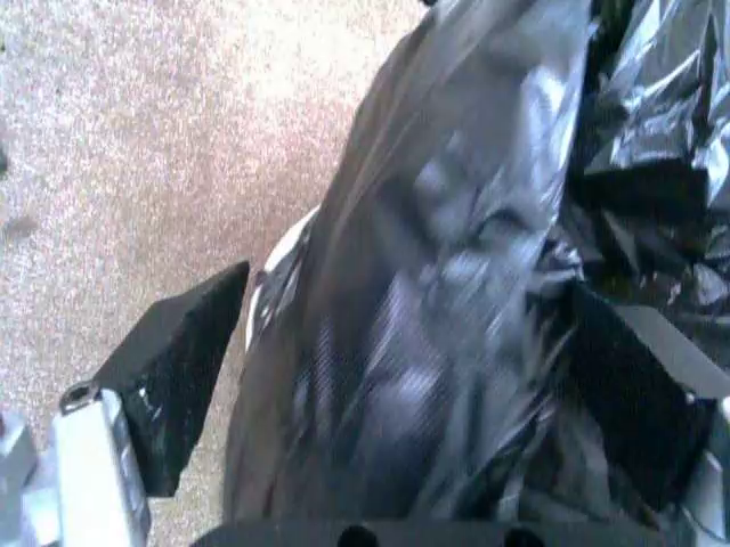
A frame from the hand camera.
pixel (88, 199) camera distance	29.1cm
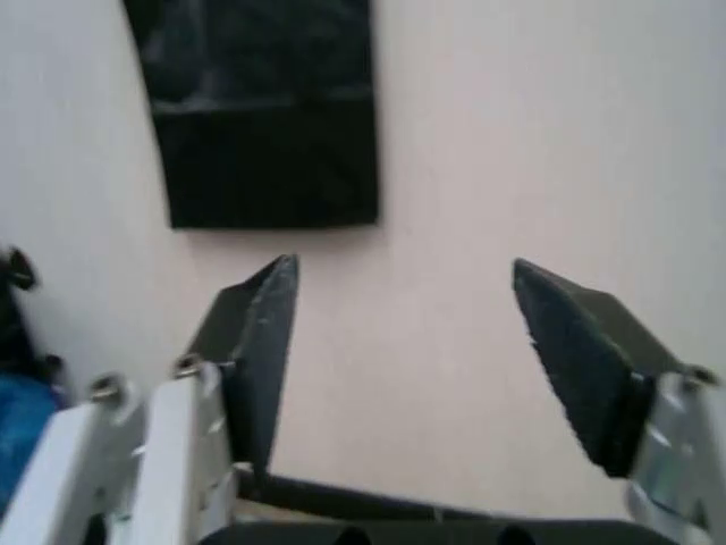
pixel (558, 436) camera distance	49.3cm
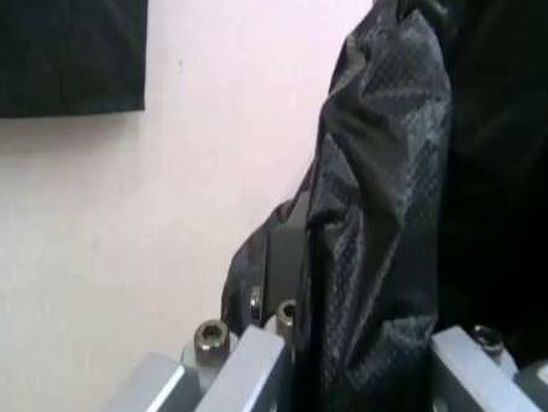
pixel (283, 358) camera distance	8.5cm
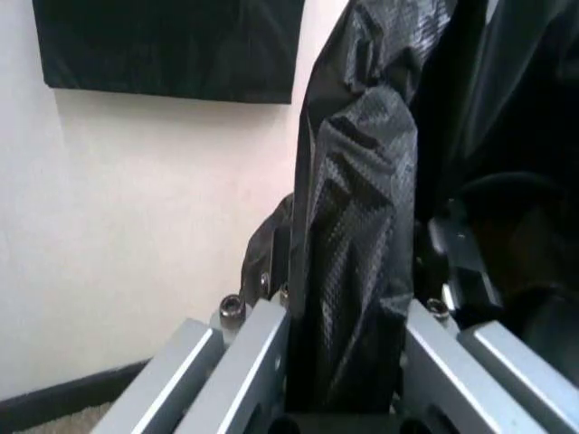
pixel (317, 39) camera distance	45.5cm
